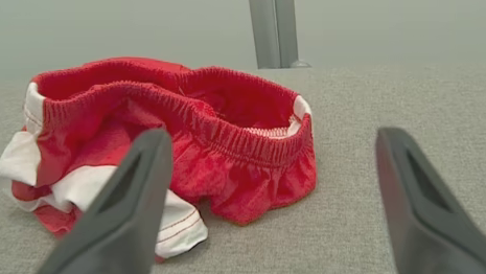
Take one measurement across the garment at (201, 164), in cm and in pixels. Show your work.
True span: about 19.2 cm
Edge pixels: (10, 142), (316, 178)
Span in the image = sqrt((316 - 10)^2 + (178 - 142)^2) = 308 px
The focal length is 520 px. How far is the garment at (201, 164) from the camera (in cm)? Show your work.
Distance from the camera = focal length * true span / span in the image = 520 * 19.2 / 308 = 32.4 cm
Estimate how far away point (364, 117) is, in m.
0.407
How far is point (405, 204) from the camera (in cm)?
8.8
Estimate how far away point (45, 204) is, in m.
0.331
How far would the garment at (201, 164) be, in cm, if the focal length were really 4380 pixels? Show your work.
Distance from the camera = focal length * true span / span in the image = 4380 * 19.2 / 308 = 273.0 cm
